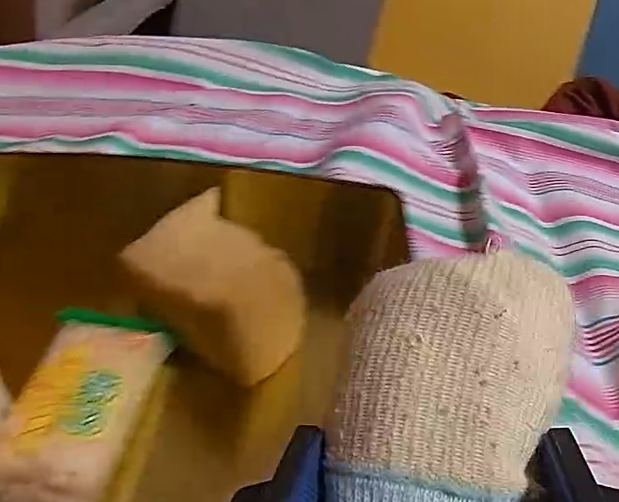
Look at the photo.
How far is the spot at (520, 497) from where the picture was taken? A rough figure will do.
10 cm
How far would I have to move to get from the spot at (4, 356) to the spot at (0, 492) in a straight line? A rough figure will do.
8 cm
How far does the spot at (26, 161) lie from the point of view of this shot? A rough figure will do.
27 cm
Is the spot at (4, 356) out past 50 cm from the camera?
Nope
